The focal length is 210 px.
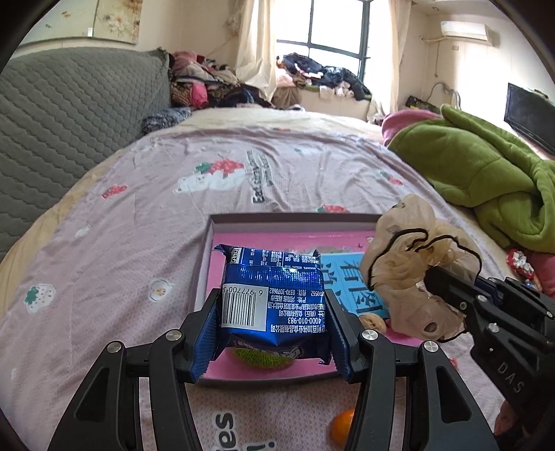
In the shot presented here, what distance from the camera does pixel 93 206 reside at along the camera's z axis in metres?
0.338

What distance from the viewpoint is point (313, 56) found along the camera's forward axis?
227.4 centimetres

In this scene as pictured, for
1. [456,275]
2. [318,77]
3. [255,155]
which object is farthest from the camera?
[318,77]

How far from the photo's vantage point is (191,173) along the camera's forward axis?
0.451 m

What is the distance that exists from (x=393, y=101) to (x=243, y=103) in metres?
1.879

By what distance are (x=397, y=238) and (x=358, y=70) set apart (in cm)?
373.1

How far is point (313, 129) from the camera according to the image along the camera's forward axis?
0.891m

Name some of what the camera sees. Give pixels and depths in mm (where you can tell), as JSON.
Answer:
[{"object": "green blanket", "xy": [486, 180]}, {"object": "walnut", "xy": [373, 323], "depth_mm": 185}, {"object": "shallow pink-lined box", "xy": [295, 219], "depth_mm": 322}, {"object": "blue snack packet", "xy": [274, 295], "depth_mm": 99}, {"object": "blue card", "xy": [354, 281], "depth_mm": 259}, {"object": "grey quilted headboard", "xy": [69, 115]}]

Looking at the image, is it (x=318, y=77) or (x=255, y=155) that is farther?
(x=318, y=77)

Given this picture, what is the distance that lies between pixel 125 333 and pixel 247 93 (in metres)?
1.973

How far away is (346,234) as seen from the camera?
329 millimetres

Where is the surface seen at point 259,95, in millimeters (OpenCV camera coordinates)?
(-144, -1442, 1816)

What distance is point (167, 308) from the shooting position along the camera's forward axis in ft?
0.689

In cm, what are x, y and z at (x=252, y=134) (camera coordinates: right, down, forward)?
(-7.7, -36.5, 69.1)

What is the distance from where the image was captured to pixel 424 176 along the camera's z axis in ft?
1.872

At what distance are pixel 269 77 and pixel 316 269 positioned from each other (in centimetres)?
244.2

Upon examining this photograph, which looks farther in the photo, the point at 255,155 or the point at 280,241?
the point at 255,155

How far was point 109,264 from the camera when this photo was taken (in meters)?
0.241
